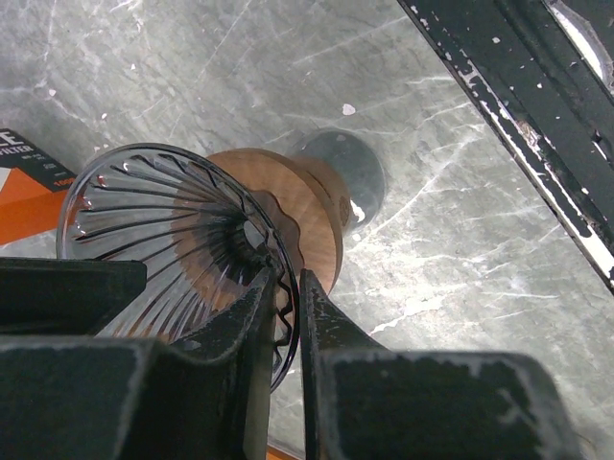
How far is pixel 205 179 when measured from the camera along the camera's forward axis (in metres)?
0.172

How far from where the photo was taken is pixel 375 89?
28.3 centimetres

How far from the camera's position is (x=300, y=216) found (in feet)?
0.585

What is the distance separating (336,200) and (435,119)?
0.123 metres

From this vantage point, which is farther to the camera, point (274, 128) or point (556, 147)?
point (274, 128)

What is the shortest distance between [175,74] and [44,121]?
0.198 m

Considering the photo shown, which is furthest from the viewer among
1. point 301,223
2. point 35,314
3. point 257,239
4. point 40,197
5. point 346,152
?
point 40,197

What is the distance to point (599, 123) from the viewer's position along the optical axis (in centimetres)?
23.8

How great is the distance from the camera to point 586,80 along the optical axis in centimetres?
23.4

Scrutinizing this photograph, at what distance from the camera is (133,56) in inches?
13.89

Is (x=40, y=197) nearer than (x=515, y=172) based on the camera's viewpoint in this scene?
No

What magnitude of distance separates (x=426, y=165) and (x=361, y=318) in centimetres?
15.4

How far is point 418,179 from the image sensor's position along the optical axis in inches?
11.55

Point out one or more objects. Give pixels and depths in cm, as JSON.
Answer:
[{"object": "orange packet", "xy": [24, 206], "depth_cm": 37.0}, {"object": "dripper", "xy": [153, 220], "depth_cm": 19.1}, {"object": "round wooden collar", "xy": [312, 216], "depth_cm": 17.7}]

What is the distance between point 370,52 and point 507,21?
0.090 meters

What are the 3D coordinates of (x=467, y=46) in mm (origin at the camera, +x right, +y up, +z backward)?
(109, 126, -252)

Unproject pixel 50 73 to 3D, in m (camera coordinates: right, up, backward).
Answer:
(-0.275, 0.171, -0.399)

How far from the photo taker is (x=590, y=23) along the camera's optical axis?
222 millimetres
